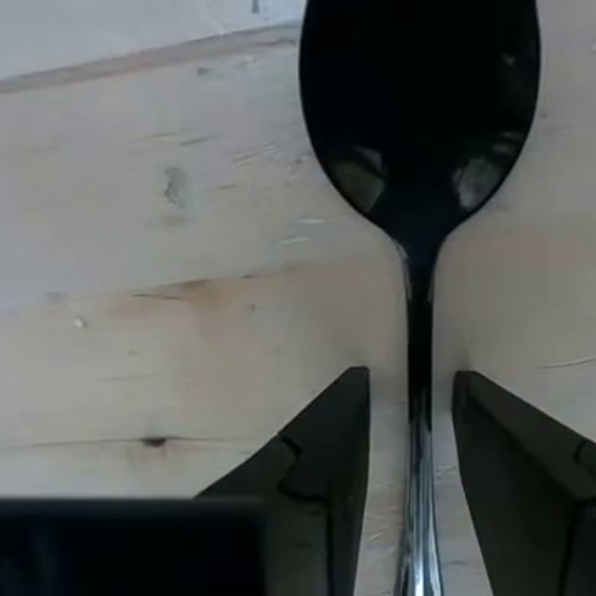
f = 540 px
gripper-frame up/down to the thin metal utensil handle: 4 centimetres down
the thin black spoon fingertip range: 6 centimetres
the thin metal utensil handle distance to camera: 12 centimetres
